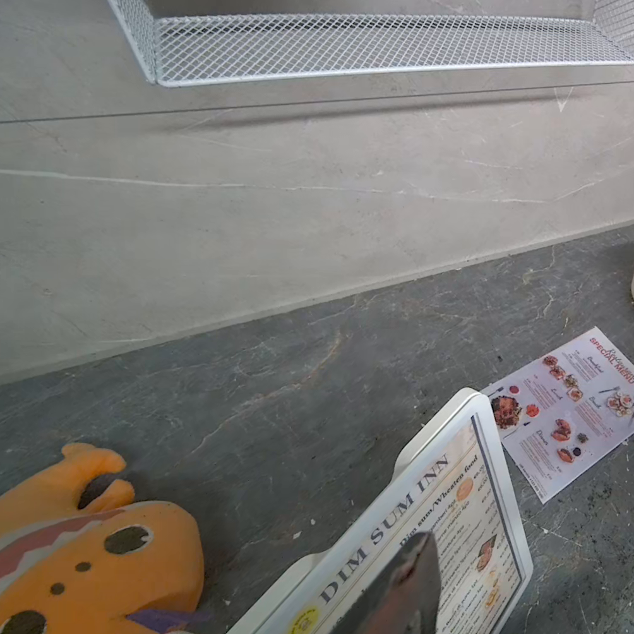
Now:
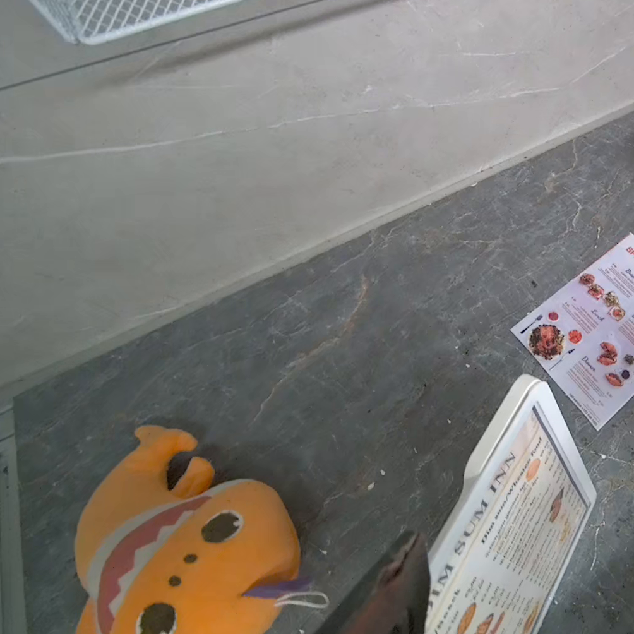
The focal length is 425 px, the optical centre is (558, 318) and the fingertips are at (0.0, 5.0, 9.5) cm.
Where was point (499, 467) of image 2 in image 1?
[430, 465]
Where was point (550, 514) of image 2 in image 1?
[478, 560]
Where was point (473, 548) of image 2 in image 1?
[390, 548]
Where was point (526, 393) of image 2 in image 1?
[466, 402]
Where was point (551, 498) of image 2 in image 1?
[481, 539]
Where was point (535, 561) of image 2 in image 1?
[455, 614]
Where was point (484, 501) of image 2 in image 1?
[409, 494]
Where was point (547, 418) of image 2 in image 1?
[485, 440]
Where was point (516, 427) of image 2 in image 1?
[452, 429]
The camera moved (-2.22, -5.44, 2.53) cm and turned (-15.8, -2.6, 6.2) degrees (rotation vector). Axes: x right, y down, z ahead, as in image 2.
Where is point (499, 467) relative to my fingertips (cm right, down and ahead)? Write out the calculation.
In image 1: (430, 465)
Lens distortion: small
Corrected for the turn = (430, 465) rotated by (15.8, 2.6, -6.2) degrees = (467, 352)
Disparity in y = 352 - 467 = -115 px
Pixels from centre = 352 - 318 = 34 px
Depth = (focal length × move down - pixels from centre × move ahead) / disparity = (425 × (-5.44) - 34 × 2.53) / (-115) = (-2312 - 86.02) / (-115) = -2398.02 / (-115) = 20.9 cm
Right of the camera ≈ -2.9 cm
Down from the camera ≈ 6.9 cm
From the fingertips = (right, down, depth) - fingertips = (-2.9, 6.9, 20.9) - (0.0, 5.0, 9.5) = (-2.9, 1.9, 11.4) cm
Would closing now pinch that exact spot? no
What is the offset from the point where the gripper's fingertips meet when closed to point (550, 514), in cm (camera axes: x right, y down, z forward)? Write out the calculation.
In image 1: (478, 560)
Lens distortion: small
Corrected for the turn = (478, 560) rotated by (15.8, 2.6, -6.2) degrees = (523, 427)
Disparity in y = 427 - 514 = -87 px
Pixels from centre = 427 - 318 = 109 px
Depth = (focal length × move down - pixels from centre × move ahead) / disparity = (425 × (-5.44) - 109 × 2.53) / (-87) = (-2312 - 275.77) / (-87) = -2587.77 / (-87) = 29.7 cm
Right of the camera ≈ -0.5 cm
Down from the camera ≈ 12.9 cm
From the fingertips = (right, down, depth) - fingertips = (-0.5, 12.9, 29.7) - (0.0, 5.0, 9.5) = (-0.5, 7.9, 20.2) cm
Would closing now pinch that exact spot? no
